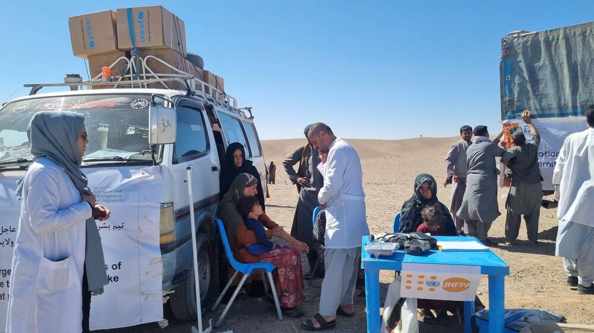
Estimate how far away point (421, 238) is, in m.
3.25
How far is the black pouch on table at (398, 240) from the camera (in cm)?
330.1
